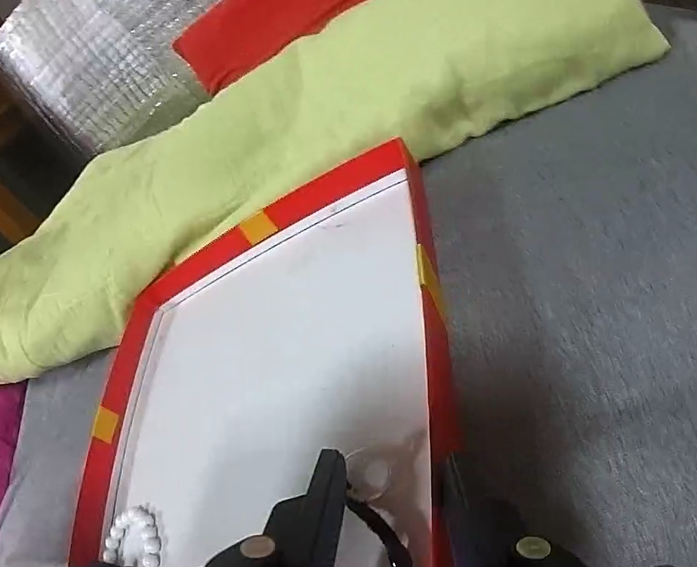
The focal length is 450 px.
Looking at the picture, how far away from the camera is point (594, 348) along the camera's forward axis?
0.499ft

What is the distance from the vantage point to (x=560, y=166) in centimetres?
23.2

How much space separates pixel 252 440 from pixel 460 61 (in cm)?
25.2

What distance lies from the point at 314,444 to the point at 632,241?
6.68 inches

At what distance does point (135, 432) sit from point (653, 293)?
323 mm

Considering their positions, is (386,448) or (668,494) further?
(386,448)

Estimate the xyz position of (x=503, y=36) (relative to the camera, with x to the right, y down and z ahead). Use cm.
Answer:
(9.3, -16.1, 24.3)

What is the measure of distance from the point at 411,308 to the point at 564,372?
0.253 feet

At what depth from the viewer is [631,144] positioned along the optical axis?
0.696ft

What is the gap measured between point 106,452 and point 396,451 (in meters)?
0.233

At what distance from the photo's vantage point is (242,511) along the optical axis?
0.608ft

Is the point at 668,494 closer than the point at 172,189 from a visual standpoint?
Yes

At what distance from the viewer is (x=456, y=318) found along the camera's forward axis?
20.1 cm

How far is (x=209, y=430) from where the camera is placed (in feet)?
0.775

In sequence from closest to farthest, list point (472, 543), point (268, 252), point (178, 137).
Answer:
point (472, 543) < point (268, 252) < point (178, 137)

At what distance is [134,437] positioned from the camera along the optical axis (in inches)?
11.10

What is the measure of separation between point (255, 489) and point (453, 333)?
4.58 inches

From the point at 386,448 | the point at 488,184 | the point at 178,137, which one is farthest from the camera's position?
the point at 178,137

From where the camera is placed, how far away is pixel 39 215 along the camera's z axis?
32.46 inches

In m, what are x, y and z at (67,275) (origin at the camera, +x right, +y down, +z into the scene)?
(-0.266, -0.017, 0.367)

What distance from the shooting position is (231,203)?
0.335m

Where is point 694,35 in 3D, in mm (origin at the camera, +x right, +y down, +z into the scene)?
(259, -210, 234)

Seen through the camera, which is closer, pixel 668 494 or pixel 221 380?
pixel 668 494
